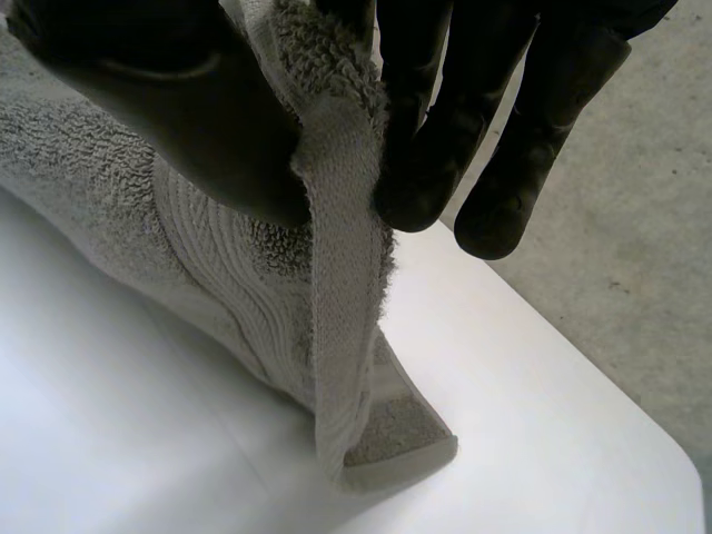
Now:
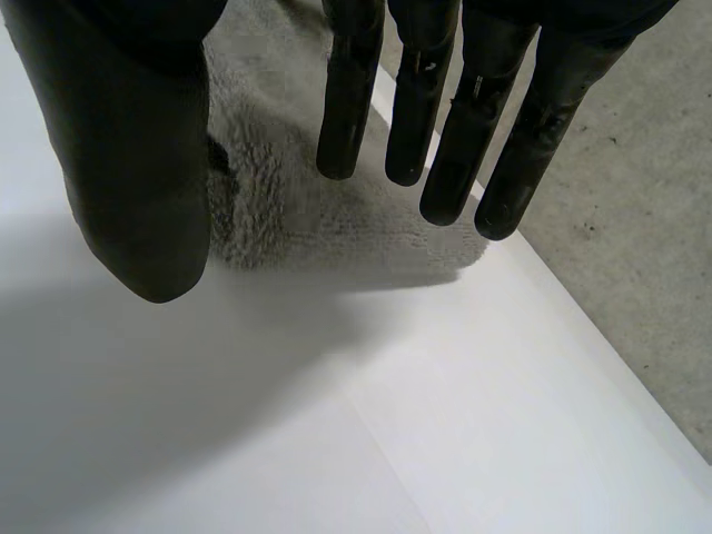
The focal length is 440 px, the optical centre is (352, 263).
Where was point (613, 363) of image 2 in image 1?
[520, 319]
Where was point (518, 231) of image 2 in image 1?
[440, 222]
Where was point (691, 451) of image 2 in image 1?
[602, 383]
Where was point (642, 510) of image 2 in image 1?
[467, 415]
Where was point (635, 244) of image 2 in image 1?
[531, 215]
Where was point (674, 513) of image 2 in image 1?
[518, 420]
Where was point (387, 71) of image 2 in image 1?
hidden
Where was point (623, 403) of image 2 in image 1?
[507, 348]
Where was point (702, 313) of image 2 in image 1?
[593, 264]
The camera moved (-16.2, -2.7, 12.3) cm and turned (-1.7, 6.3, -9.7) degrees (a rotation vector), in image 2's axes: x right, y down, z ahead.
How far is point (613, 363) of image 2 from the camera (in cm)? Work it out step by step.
Same point in image 1: (520, 319)
Lens distortion: small
Corrected for the turn = (520, 319) rotated by (1.7, -6.3, 9.7) degrees = (456, 327)
Shift in x = 456 - 613 = -157 px
Pixels from centre = 456 - 352 = 104 px
Depth = (focal length * move right - pixels from centre * move ahead) / shift = (440 * (-16.2) - 104 * 12.3) / (-157) = (-7128 - 1279.2) / (-157) = -8407.2 / (-157) = 53.5 cm
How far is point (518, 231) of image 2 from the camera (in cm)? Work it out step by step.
Same point in image 1: (440, 222)
Lens distortion: small
Corrected for the turn = (440, 222) rotated by (1.7, -6.3, 9.7) degrees = (398, 221)
Shift in x = 398 - 518 = -120 px
Pixels from centre = 398 - 352 = 46 px
Depth = (focal length * move right - pixels from centre * move ahead) / shift = (440 * (-16.2) - 46 * 12.3) / (-120) = (-7128 - 565.8) / (-120) = -7693.8 / (-120) = 64.1 cm
